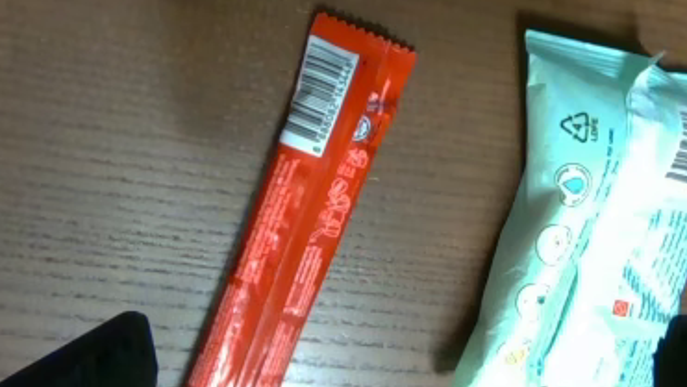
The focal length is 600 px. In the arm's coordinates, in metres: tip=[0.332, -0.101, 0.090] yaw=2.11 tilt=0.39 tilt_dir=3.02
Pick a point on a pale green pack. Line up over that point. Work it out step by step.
Pale green pack: at (632, 124)
Going straight down, the gripper lands at: (323, 201)
Gap right in the picture ≈ 0.092 m
Gap up in the picture ≈ 0.024 m
Picture right, in the arm's axes = (cos(yaw), sin(yaw)) = (cos(2.11), sin(2.11)) = (-0.513, 0.858)
Picture up, in the arm's axes = (-sin(yaw), cos(yaw)) = (-0.858, -0.513)
Move = gap right * picture right + gap up * picture up = 0.092 * (-0.513, 0.858) + 0.024 * (-0.858, -0.513) = (-0.068, 0.067) m
Target = tip + move = (0.332, -0.101) + (-0.068, 0.067) = (0.264, -0.034) m
Length of the move = sqrt((-0.068)^2 + 0.067^2) = 0.095 m
Lined up before the move (within 0.02 m)? 0.095 >= 0.02, so no
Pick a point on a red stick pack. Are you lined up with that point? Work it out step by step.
Red stick pack: at (356, 67)
Going straight down, the gripper lands at: (323, 201)
Gap right in the picture ≈ 0.010 m
Gap up in the picture ≈ 0.040 m
Picture right, in the arm's axes = (cos(yaw), sin(yaw)) = (cos(2.11), sin(2.11)) = (-0.513, 0.858)
Picture up, in the arm's axes = (-sin(yaw), cos(yaw)) = (-0.858, -0.513)
Move = gap right * picture right + gap up * picture up = 0.010 * (-0.513, 0.858) + 0.040 * (-0.858, -0.513) = (-0.039, -0.012) m
Target = tip + move = (0.332, -0.101) + (-0.039, -0.012) = (0.293, -0.113) m
Length of the move = sqrt((-0.039)^2 + (-0.012)^2) = 0.041 m
Lined up (within 0.02 m)? 0.041 >= 0.02, so no
